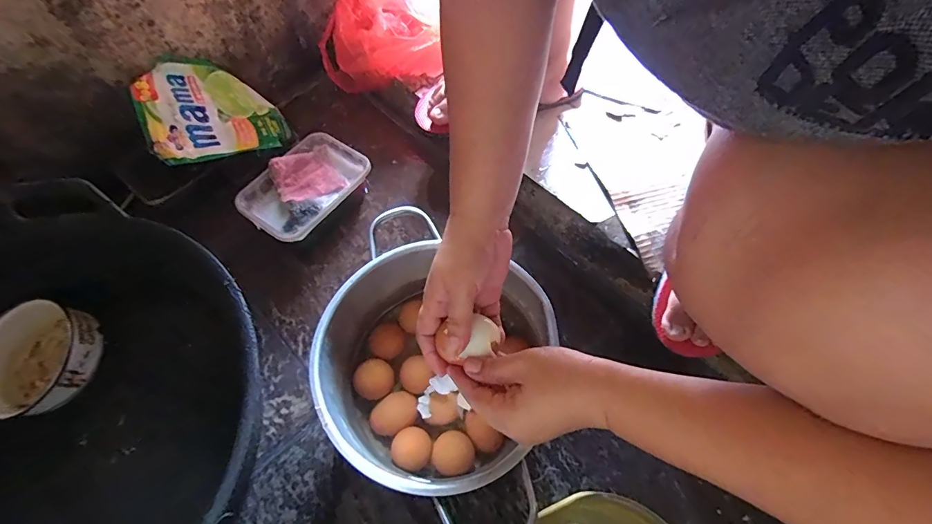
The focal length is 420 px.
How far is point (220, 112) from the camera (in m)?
0.585
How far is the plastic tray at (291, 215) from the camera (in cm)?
59.6
